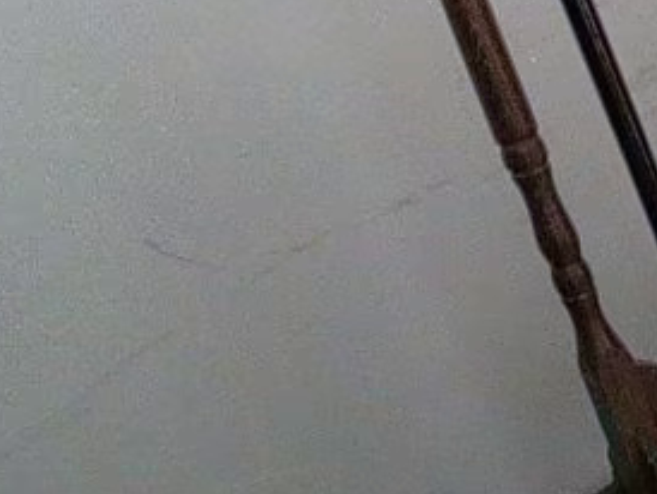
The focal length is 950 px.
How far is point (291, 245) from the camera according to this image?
0.415m

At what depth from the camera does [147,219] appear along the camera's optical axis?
0.403 metres

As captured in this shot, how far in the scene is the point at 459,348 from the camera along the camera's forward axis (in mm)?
439

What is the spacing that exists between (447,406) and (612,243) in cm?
11.0

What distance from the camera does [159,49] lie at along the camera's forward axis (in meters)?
0.385

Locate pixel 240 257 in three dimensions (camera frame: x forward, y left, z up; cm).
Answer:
(41.3, 3.5, -0.4)

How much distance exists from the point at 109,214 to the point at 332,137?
0.094m

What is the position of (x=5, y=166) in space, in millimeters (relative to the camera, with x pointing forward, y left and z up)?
(389, 121, 32)

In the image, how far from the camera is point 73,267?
0.403 meters

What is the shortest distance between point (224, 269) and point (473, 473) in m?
0.155

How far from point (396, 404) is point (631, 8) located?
0.211 meters

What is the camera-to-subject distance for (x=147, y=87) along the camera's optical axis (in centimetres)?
38.9

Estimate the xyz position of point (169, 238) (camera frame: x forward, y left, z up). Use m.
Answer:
(0.406, 0.063, 0.004)

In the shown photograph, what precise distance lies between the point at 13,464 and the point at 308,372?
123 mm

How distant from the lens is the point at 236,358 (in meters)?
0.424

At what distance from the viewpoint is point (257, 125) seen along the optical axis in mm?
399

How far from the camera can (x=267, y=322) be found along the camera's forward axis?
422mm

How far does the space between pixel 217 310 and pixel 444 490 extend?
0.460ft
